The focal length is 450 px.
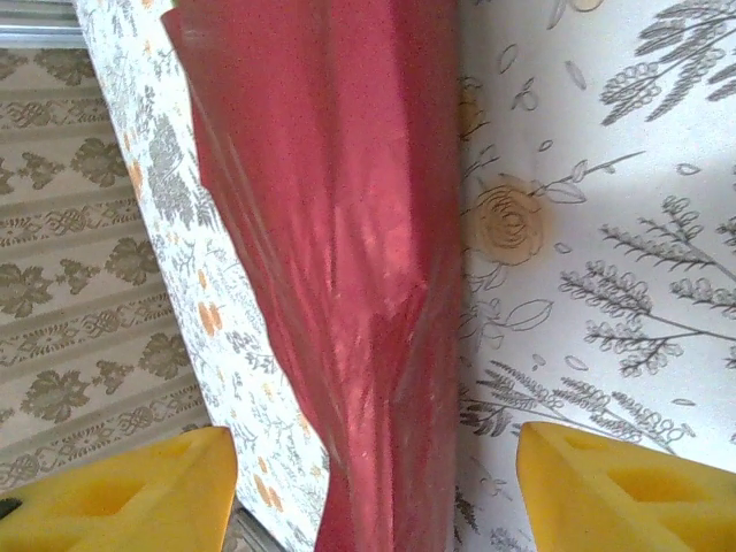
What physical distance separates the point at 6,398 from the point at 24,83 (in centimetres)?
39.9

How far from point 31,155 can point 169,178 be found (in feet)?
0.94

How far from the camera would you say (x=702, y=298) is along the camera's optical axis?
0.11 meters

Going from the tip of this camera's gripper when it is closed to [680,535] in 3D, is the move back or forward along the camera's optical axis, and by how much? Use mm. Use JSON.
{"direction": "back", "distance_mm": 35}

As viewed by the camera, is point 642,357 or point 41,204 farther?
point 41,204

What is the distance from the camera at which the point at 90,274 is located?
0.60m

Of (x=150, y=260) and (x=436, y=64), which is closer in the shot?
(x=436, y=64)

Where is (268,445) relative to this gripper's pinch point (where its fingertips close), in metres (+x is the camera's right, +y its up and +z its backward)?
(-0.100, -0.127, -0.335)

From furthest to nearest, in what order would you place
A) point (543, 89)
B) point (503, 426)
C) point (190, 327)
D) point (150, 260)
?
point (150, 260)
point (190, 327)
point (503, 426)
point (543, 89)

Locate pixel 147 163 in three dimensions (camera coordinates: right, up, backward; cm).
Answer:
(-24.0, 12.0, -47.8)

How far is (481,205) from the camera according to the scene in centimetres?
15.0

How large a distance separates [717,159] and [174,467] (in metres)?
0.12

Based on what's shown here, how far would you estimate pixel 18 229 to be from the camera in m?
0.56

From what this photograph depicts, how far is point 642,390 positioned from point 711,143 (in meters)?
0.07

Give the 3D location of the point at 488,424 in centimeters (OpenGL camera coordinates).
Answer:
(4.7, -6.0, -17.8)

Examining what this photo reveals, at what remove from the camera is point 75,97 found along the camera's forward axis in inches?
23.77

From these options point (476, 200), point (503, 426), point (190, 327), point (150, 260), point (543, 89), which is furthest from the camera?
point (150, 260)

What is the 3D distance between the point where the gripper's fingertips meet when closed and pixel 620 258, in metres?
0.08

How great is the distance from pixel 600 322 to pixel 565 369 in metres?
0.02

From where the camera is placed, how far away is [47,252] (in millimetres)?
574

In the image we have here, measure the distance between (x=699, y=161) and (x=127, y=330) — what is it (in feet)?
2.21

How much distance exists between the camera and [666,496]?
69 mm

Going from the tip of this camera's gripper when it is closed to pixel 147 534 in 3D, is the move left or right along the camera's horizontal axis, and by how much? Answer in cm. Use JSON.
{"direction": "left", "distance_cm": 3.1}

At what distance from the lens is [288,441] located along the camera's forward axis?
0.38m

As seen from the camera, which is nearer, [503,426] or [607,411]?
[607,411]

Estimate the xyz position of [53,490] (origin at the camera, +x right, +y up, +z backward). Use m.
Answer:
(-0.048, -0.032, -0.066)

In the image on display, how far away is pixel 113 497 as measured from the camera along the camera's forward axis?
0.07 m
